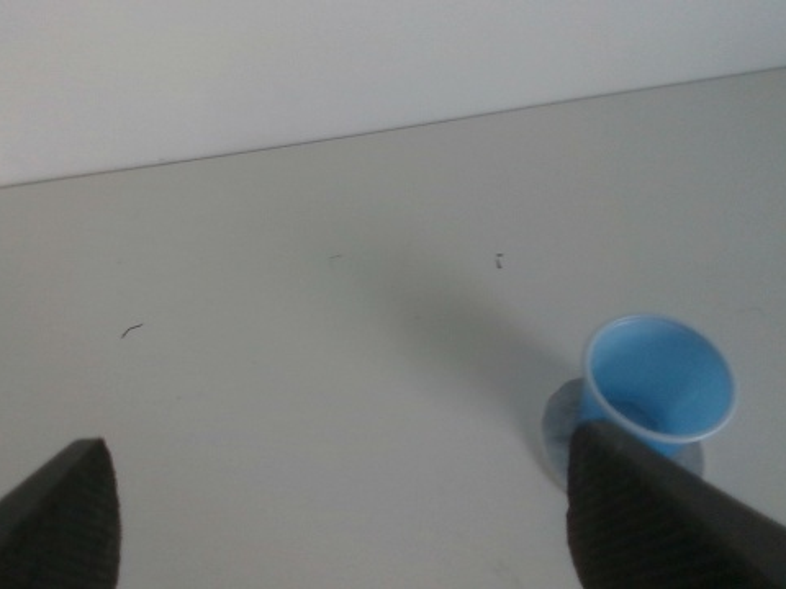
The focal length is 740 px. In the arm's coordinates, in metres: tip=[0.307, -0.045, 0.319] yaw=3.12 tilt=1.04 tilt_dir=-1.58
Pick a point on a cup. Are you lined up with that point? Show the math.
Cup: pixel (657, 382)
Where the gripper would land if lowered vertically: below the image
Error right in the image ≈ 0.166 m
Error up in the image ≈ 0.155 m
Image right, in the arm's axes = (cos(yaw), sin(yaw)) = (cos(3.12), sin(3.12)) = (-1.000, 0.022)
Image up, in the arm's axes = (-sin(yaw), cos(yaw)) = (-0.022, -1.000)
Move = error right × image right + error up × image up = 0.166 × (-1.000, 0.022) + 0.155 × (-0.022, -1.000) = (-0.169, -0.151) m
Target = tip + move = (0.307, -0.045) + (-0.169, -0.151) = (0.138, -0.196) m
Distance to move = √((-0.169)² + (-0.151)²) = 0.227 m
Lined up (within 0.02 m)? 0.227 ≥ 0.02, so no
